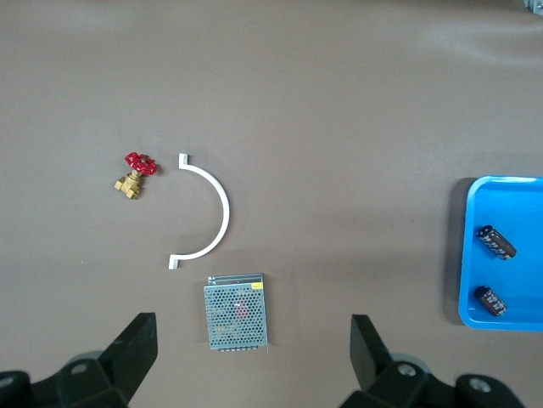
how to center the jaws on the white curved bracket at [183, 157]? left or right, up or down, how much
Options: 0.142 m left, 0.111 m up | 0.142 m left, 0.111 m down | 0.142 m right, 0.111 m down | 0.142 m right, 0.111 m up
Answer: 0.142 m left, 0.111 m up
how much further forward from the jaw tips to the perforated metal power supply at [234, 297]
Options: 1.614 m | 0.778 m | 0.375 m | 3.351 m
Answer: 0.375 m
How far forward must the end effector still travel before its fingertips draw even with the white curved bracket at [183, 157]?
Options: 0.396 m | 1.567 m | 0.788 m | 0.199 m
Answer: 0.396 m
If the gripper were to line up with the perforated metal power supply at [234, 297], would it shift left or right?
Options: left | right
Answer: left
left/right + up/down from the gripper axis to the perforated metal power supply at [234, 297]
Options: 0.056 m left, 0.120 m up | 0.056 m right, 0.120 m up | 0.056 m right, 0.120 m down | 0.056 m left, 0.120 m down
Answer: 0.056 m left, 0.120 m down
